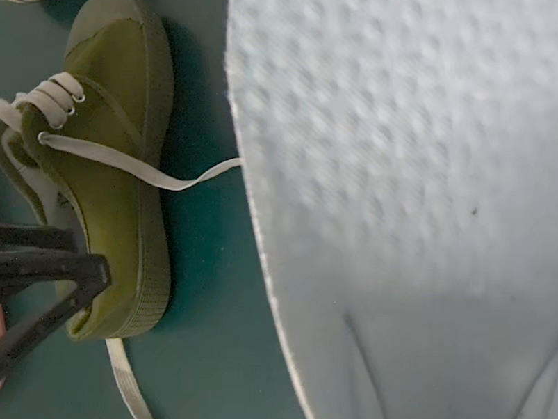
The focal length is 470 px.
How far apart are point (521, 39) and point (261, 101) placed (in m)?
0.044

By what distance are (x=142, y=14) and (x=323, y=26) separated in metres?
0.392

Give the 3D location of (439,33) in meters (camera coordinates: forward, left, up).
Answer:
(0.072, -0.026, 0.027)

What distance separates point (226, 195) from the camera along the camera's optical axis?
15.85 inches

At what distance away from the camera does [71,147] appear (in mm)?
382

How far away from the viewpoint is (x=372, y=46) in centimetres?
7.5

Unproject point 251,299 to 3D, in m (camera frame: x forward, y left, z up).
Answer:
(0.371, 0.016, -0.063)

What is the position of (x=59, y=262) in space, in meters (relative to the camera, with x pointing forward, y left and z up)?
(0.258, 0.095, -0.023)

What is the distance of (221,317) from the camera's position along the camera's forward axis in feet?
1.265

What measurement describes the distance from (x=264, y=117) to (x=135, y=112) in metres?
0.349

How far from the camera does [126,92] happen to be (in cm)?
41.2

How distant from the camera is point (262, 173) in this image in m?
0.082

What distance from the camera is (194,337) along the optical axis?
15.64 inches

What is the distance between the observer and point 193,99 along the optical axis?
44.2 centimetres

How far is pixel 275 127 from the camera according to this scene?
0.081 metres
